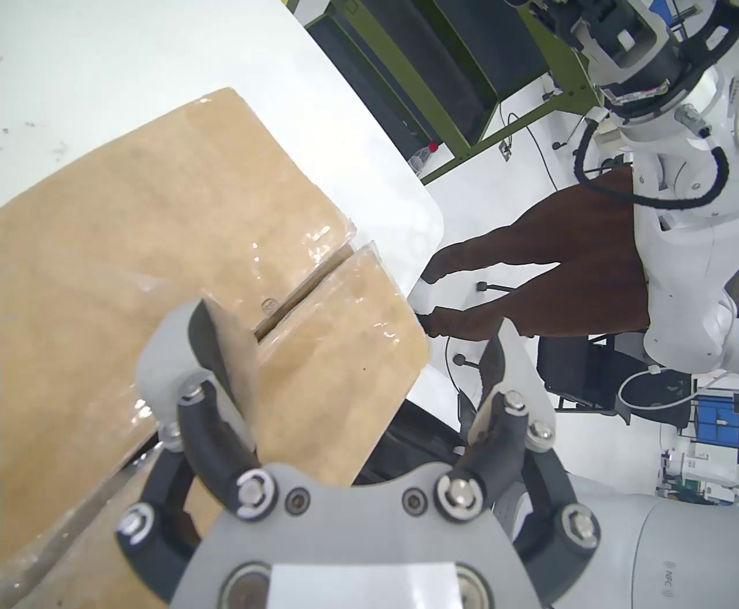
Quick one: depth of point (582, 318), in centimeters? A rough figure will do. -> 65 centimeters
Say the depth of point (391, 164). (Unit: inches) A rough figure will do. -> 18 inches
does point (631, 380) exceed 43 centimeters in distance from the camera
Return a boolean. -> true
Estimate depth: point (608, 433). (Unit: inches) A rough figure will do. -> 87 inches
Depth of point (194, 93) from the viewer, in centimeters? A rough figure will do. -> 29 centimeters
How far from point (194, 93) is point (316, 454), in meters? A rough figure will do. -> 0.39 meters
